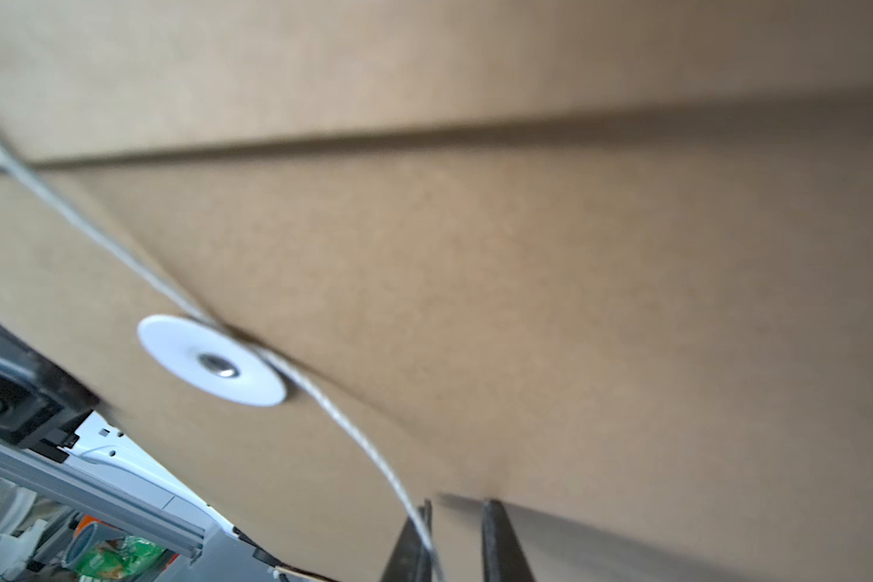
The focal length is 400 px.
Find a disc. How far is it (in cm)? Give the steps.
Pixel: (200, 353)
Edge pixels: (139, 324), (283, 398)
Span in the image = sqrt((283 - 139)**2 + (398 - 324)**2) = 162 px
True span ~ 3.4 cm
Depth = focal length * true span / span in the image = 400 * 3.4 / 162 = 8.4 cm
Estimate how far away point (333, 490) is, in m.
0.128
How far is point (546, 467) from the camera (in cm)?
7.8
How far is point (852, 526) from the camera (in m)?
0.063
